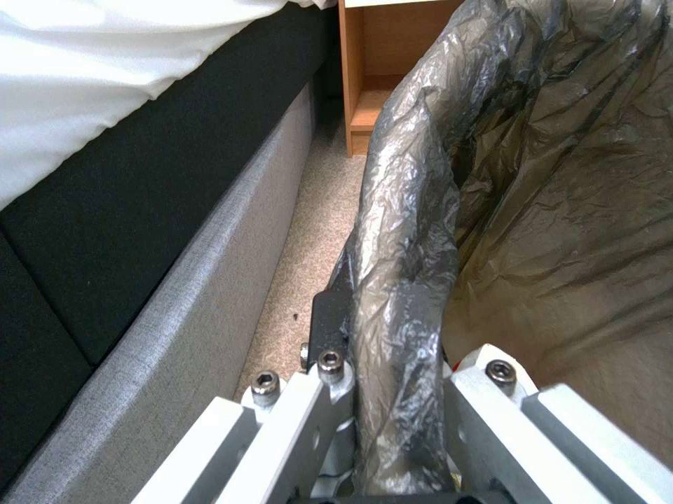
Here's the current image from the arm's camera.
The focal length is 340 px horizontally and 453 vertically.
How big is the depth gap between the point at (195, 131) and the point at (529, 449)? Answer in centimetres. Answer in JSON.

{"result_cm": 32.2}

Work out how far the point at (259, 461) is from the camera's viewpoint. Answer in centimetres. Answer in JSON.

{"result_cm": 7.3}

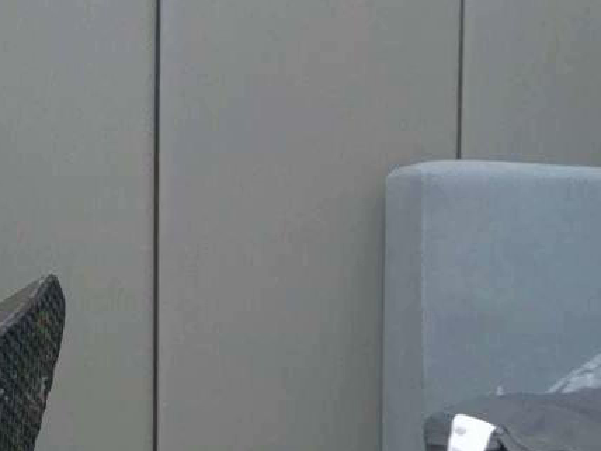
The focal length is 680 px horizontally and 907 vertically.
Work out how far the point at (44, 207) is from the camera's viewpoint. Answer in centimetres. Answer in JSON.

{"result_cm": 96.1}

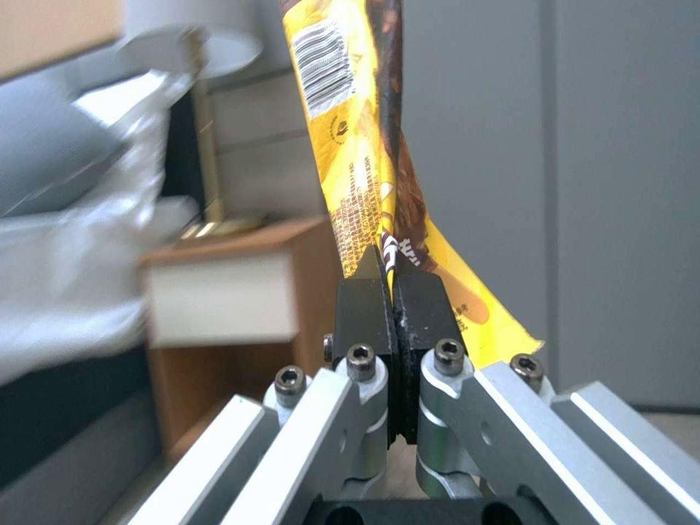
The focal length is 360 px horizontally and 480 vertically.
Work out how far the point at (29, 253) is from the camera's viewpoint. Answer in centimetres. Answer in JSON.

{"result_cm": 62.5}

